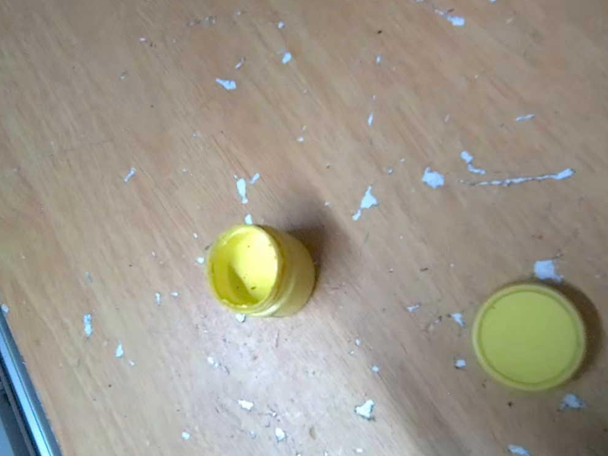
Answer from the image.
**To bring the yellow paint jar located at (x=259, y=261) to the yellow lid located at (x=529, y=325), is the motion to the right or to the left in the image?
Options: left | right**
right

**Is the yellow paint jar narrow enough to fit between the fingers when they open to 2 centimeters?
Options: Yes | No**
No

